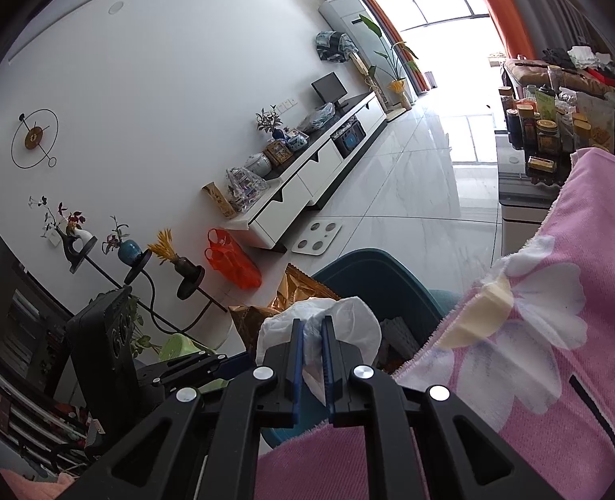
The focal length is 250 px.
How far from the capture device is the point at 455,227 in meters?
1.028

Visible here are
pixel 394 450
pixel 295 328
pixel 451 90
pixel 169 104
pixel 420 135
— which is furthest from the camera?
pixel 451 90

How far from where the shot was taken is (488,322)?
10.8 centimetres

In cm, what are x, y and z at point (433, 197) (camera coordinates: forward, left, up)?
(125.3, -71.2, 30.7)

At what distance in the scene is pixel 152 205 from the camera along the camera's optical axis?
1.327m

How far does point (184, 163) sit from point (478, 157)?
6.388 ft

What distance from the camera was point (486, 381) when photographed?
9.0 centimetres

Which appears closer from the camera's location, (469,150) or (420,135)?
(469,150)

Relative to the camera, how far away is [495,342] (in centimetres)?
9.9

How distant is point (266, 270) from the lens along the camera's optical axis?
5.337 feet

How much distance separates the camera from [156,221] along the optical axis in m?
1.353

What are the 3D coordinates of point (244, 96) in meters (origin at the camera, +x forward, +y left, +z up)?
(1.637, 0.492, 1.223)

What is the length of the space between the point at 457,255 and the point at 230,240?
1271mm

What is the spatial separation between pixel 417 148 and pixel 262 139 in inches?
48.08

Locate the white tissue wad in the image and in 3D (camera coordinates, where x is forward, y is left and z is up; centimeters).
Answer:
(348, 321), at (11.8, -2.0, -3.5)

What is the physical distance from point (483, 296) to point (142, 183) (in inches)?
66.30

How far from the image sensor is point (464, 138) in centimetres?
147.9

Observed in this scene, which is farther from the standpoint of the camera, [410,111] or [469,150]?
[410,111]
